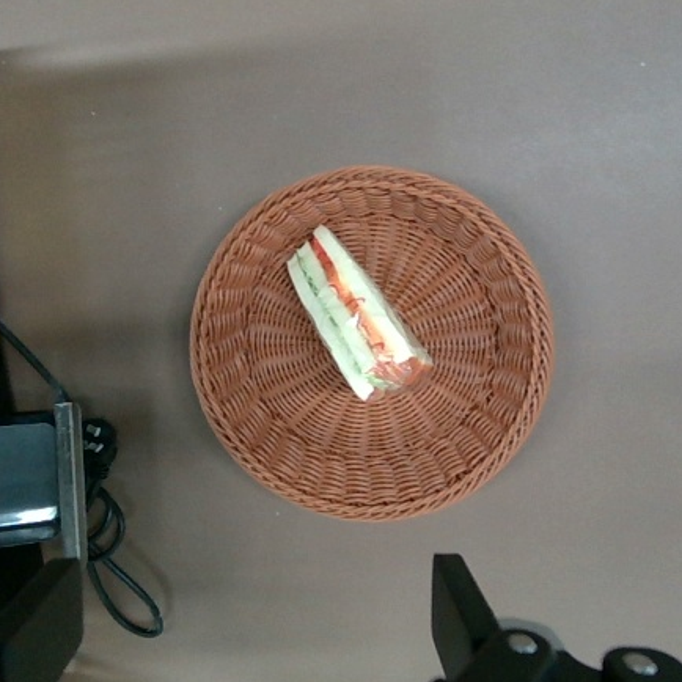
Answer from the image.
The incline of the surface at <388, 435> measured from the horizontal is 4 degrees.
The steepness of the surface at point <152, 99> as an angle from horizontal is 0 degrees.
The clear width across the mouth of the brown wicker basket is 27.2 centimeters.
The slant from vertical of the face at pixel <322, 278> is 40 degrees.
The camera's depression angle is 77 degrees.
